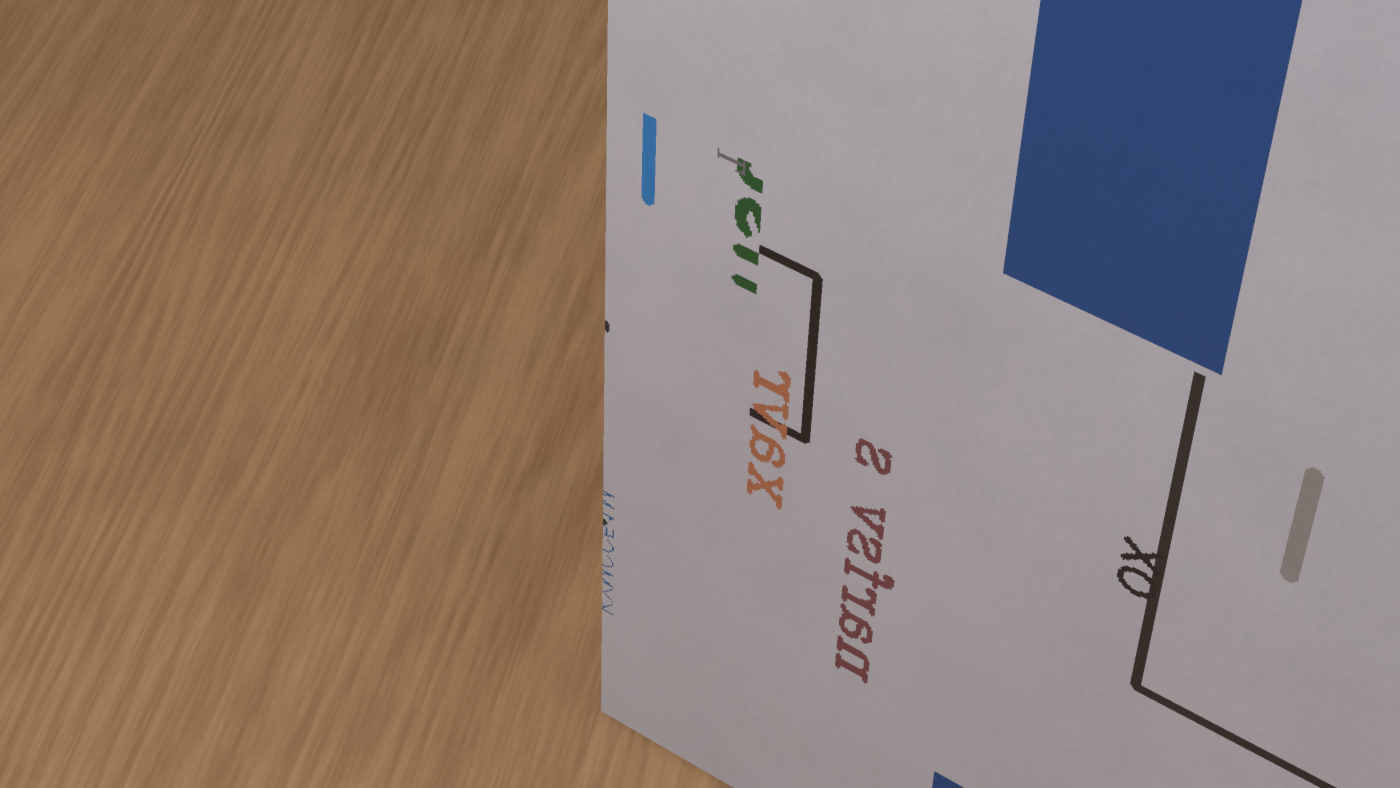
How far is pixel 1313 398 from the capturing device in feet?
1.048

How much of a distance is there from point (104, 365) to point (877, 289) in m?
0.196

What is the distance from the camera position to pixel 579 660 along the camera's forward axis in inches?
17.91

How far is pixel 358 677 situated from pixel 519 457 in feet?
0.182

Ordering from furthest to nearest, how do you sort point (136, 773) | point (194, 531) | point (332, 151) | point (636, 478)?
point (332, 151)
point (194, 531)
point (136, 773)
point (636, 478)

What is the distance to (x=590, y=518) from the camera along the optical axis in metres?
0.478

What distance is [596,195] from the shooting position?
0.540m

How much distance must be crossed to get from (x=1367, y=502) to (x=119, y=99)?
0.310 meters

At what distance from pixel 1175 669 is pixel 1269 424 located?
46mm

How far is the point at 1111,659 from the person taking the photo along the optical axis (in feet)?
1.200

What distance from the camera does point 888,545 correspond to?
0.380 m

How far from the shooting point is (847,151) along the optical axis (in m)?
0.342

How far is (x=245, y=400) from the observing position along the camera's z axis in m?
0.496

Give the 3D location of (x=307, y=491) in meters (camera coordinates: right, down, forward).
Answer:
(-0.067, 0.017, 0.480)

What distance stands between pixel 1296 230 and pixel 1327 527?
41 mm

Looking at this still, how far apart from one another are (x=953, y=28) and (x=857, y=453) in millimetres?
72

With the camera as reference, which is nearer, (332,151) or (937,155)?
(937,155)

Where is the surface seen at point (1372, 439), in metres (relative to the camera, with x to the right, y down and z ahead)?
(0.075, 0.005, 0.318)

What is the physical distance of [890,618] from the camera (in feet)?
1.275

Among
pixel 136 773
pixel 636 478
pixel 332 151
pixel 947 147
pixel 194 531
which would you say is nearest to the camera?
pixel 947 147

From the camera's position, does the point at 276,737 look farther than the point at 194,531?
No

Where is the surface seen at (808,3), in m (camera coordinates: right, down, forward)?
(0.013, -0.046, 0.332)

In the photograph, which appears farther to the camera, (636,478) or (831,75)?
(636,478)
